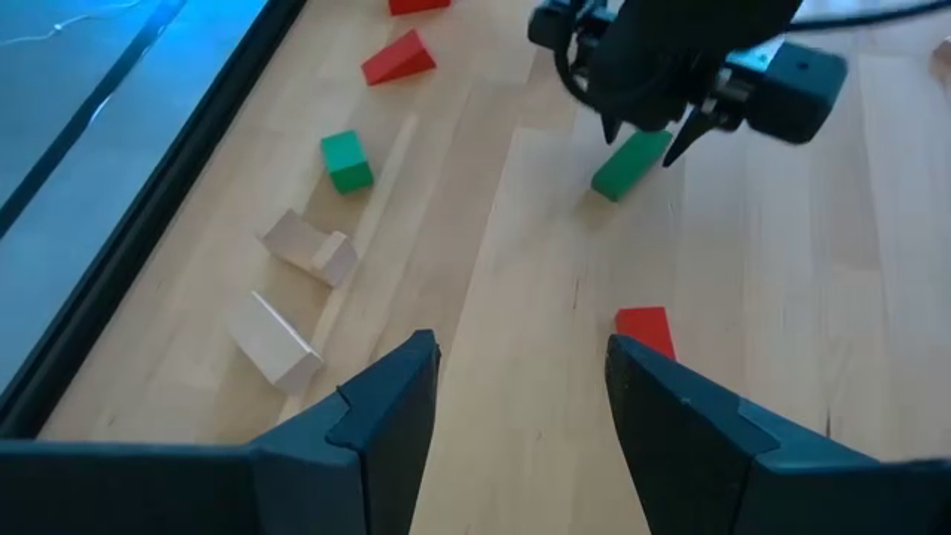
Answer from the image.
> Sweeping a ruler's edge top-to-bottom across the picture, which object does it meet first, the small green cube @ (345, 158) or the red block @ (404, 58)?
the red block
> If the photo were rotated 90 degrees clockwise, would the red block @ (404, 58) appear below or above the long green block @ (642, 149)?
above
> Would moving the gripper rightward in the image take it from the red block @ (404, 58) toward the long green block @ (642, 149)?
yes
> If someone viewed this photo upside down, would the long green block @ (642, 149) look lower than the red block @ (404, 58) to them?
no
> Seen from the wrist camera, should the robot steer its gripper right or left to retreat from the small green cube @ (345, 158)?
right
